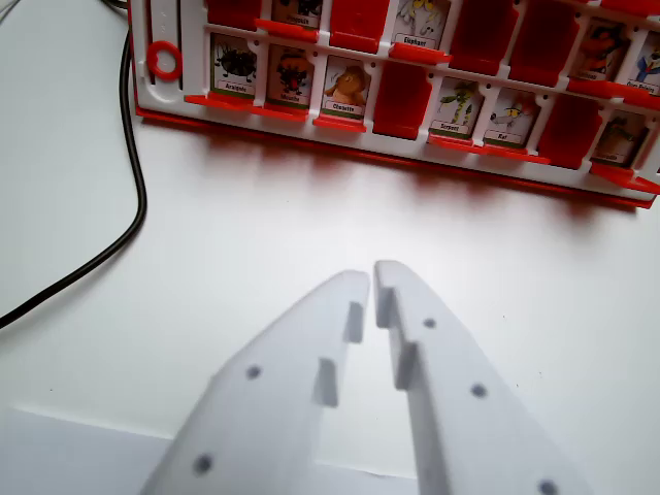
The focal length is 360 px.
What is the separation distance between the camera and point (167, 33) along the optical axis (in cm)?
18.8

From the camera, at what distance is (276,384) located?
0.203ft

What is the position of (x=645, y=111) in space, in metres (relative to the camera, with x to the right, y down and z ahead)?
(0.168, -0.068, 0.191)

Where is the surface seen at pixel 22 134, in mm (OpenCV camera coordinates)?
(-181, -60, 205)

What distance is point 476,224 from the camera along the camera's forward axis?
0.211m

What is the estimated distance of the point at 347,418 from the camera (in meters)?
0.173

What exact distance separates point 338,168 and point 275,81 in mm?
60

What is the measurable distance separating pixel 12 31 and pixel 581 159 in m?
0.362

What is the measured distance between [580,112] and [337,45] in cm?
13.4

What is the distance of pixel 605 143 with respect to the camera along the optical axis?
0.205 m

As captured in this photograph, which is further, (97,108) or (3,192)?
(97,108)

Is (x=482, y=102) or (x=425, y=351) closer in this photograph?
(x=425, y=351)

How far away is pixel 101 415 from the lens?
0.541 feet

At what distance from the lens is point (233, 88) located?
0.673 feet

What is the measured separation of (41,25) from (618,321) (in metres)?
0.397

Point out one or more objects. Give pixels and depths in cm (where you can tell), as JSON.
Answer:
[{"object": "white table", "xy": [258, 227], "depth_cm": 20.1}, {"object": "black cable", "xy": [142, 198]}, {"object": "red ring", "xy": [163, 60]}]

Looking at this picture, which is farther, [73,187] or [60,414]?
[73,187]

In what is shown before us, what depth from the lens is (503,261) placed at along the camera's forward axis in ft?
0.672
